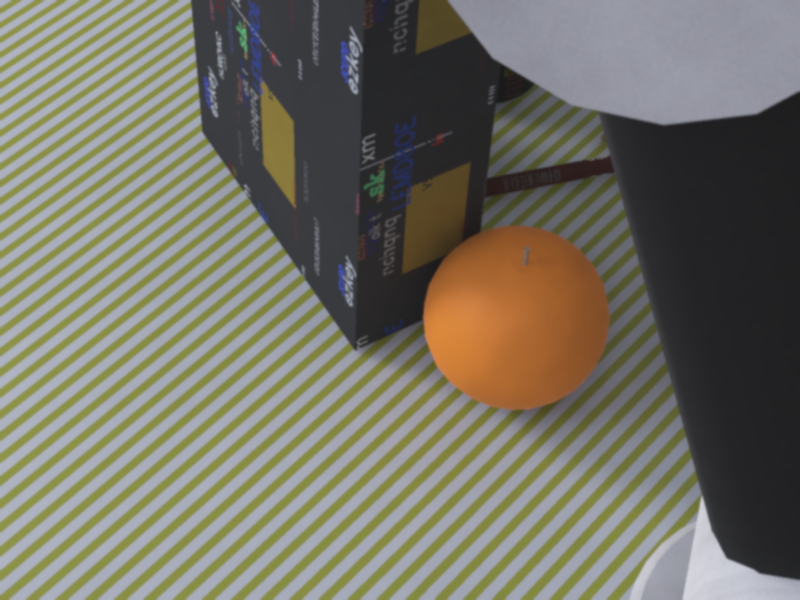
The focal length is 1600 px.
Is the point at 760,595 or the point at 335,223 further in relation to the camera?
the point at 335,223

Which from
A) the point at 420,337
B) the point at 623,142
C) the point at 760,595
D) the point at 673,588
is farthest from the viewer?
the point at 420,337

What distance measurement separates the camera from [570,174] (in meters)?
0.80

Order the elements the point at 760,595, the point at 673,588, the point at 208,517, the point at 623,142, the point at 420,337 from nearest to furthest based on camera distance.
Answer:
the point at 623,142, the point at 760,595, the point at 673,588, the point at 208,517, the point at 420,337

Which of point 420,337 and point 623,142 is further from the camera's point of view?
point 420,337

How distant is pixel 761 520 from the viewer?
49.4cm

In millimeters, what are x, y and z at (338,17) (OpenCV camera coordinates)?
(-23, -105, 594)

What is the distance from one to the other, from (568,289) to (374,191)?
92 mm

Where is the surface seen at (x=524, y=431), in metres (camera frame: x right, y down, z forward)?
(0.055, 0.058, 0.711)

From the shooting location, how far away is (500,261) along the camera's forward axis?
675 mm

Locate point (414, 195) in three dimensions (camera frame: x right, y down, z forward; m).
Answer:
(0.006, -0.044, 0.669)

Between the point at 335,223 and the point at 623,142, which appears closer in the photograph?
the point at 623,142

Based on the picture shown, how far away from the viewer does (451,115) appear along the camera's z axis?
643mm

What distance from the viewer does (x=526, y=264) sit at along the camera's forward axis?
2.204 feet

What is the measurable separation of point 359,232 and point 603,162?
0.18 meters

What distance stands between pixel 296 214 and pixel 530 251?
117 mm

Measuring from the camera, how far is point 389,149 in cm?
63.7

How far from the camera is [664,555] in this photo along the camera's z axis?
63.6cm

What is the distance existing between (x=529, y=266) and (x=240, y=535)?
166 mm

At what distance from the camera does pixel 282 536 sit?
674 mm

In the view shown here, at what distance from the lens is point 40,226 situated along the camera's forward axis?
0.77 metres

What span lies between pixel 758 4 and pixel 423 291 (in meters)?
0.41

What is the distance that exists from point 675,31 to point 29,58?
22.53 inches
